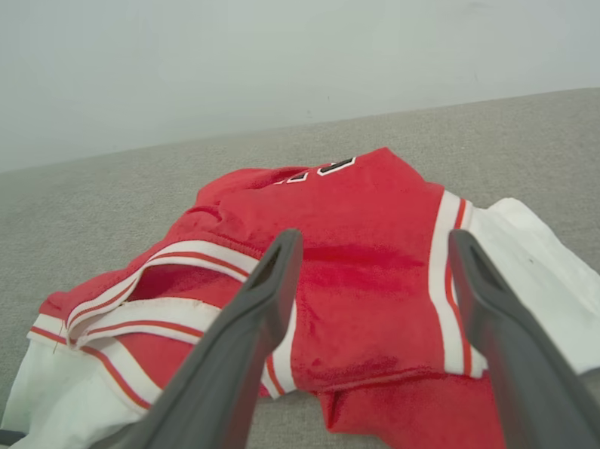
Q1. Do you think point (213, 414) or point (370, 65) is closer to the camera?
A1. Point (213, 414)

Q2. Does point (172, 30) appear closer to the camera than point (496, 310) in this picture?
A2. No

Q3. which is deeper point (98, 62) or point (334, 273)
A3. Point (98, 62)

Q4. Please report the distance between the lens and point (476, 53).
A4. About 0.502 m

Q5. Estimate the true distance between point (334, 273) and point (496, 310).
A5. About 0.126 m

